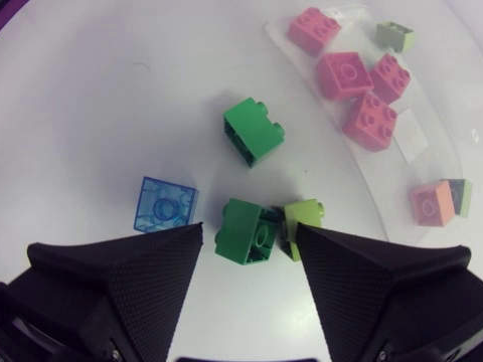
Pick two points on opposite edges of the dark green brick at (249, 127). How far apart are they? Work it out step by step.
Physical span ≈ 3.2 cm
Endpoints: (233, 106), (269, 152)
Apparent span = sqrt((269 - 233)^2 + (152 - 106)^2) = 58 px
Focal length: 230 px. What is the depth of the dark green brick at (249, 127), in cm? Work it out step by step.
Distance = focal length * physical span / apparent span = 230 * 3.2 / 58 = 12.7 cm
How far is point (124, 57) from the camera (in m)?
0.15
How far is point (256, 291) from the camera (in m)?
0.14
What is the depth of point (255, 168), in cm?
15.0
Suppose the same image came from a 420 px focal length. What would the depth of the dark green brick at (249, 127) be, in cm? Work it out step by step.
Distance = focal length * physical span / apparent span = 420 * 3.2 / 58 = 23.2 cm
